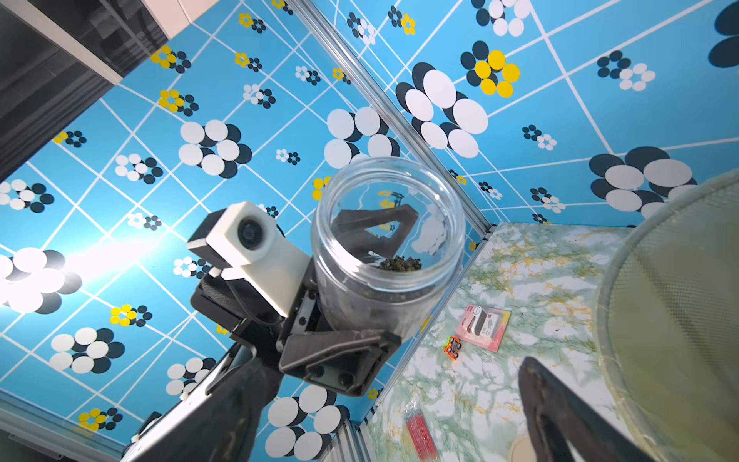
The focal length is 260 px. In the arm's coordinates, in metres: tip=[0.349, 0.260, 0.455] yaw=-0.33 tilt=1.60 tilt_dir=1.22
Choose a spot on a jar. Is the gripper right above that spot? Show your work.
Jar: at (352, 275)
Going straight down, the gripper lands: below the image
Gap right in the image ≈ -0.002 m
Gap up in the image ≈ 0.036 m
Image right, in the arm's axes = (cos(yaw), sin(yaw)) = (cos(-0.33), sin(-0.33)) = (0.946, -0.324)
Image up, in the arm's axes = (-sin(yaw), cos(yaw)) = (0.324, 0.946)
Move = gap right × image right + gap up × image up = -0.002 × (0.946, -0.324) + 0.036 × (0.324, 0.946) = (0.010, 0.035) m
Goal = tip + move = (0.349, 0.260) + (0.010, 0.035) = (0.359, 0.295) m
Distance to move = √(0.010² + 0.035²) = 0.036 m
Lined up (within 0.02 m)? 0.036 ≥ 0.02, so no
